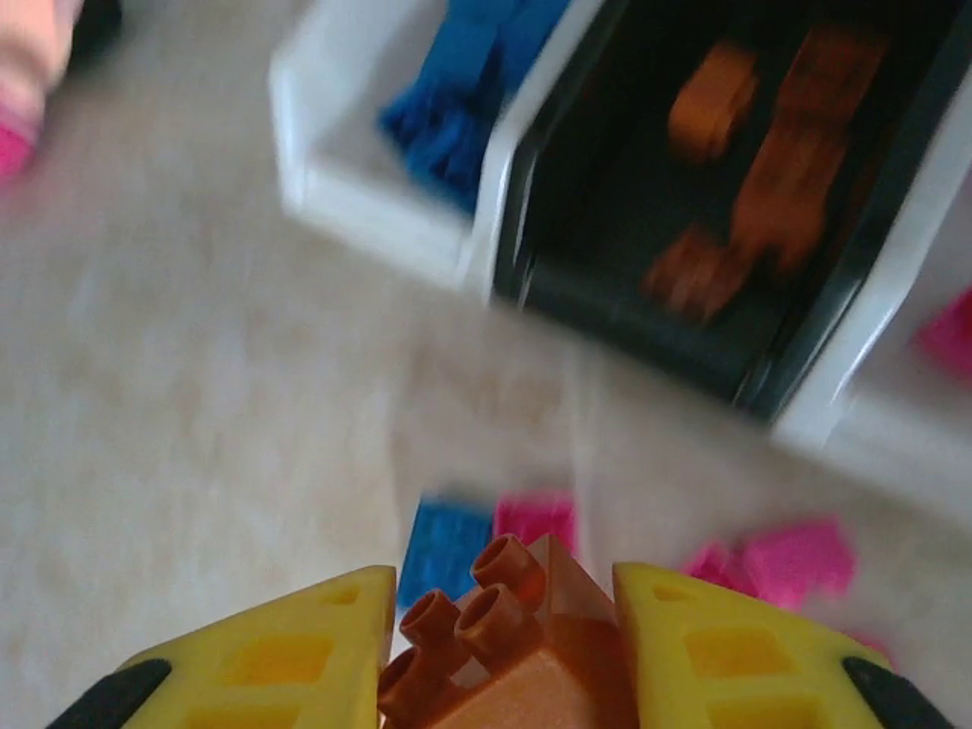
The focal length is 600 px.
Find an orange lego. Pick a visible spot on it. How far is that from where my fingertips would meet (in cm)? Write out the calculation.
Where the fingertips would meet: pixel (490, 596), depth ≈ 9.3 cm
Orange lego: pixel (527, 653), depth ≈ 7.0 cm
Ahead = object depth - fingertip depth = 7.0 - 9.3 = -2.3 cm
Right of the fingertips ≈ 0.4 cm
Down from the fingertips ≈ -0.2 cm
Straight-line distance = √(ahead² + right² + down²) = √((-2.3)² + 0.4² + (-0.2)²) = 2.3 cm
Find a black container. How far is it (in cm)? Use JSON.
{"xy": [602, 198], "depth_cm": 28.1}
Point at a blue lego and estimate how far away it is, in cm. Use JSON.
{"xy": [450, 532], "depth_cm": 24.1}
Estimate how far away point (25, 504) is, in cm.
32.0
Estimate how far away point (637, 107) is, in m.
0.273
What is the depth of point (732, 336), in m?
0.211
